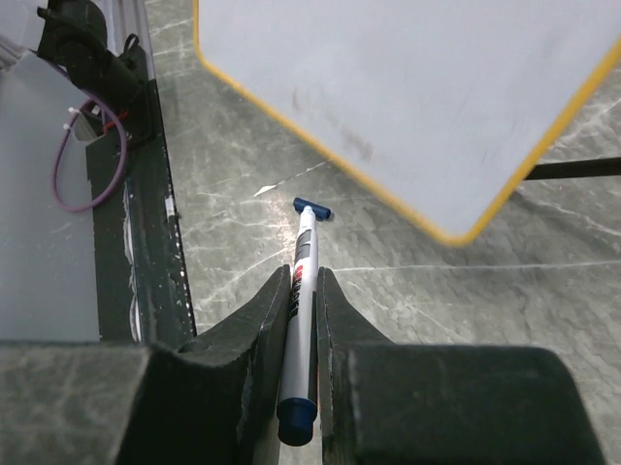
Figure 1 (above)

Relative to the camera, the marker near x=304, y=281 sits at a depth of 5.5 inches.
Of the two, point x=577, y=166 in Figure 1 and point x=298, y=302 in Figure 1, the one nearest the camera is point x=298, y=302 in Figure 1.
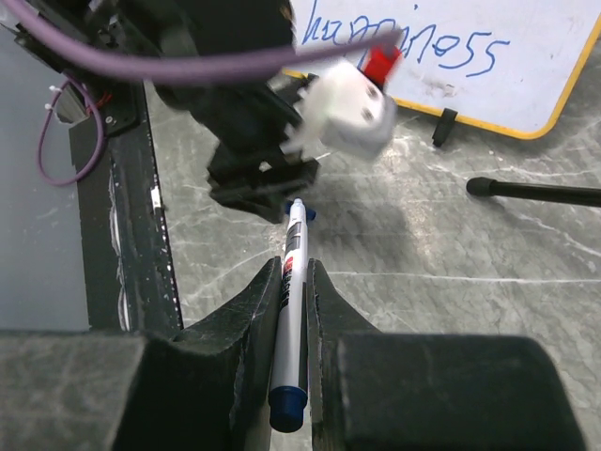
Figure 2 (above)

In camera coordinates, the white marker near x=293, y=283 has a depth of 5.2 inches.
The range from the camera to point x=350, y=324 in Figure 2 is 3.4 inches.
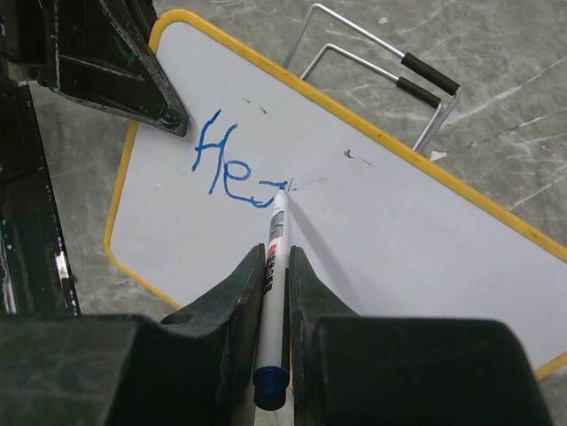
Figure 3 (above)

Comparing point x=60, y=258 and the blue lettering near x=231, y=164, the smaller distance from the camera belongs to the blue lettering near x=231, y=164.
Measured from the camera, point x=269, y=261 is 5.5 inches away.
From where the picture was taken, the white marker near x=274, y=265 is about 5.3 inches away.
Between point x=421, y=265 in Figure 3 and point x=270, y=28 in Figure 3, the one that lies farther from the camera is point x=270, y=28 in Figure 3.
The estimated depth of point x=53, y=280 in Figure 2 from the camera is 18.2 inches.
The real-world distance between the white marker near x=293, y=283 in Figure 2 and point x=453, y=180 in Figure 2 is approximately 11.1 inches.
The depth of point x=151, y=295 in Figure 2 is 16.5 inches.
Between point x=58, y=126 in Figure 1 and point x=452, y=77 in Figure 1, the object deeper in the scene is point x=58, y=126 in Figure 1.
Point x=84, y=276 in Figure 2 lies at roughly 17.8 inches from the camera.
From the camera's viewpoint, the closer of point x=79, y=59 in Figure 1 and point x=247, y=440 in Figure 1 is point x=247, y=440 in Figure 1.
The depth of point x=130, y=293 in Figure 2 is 16.7 inches.
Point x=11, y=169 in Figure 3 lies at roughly 15.7 inches from the camera.
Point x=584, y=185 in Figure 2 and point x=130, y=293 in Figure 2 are 18.8 inches apart.
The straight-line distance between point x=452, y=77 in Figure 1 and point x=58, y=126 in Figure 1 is 24.6 inches.
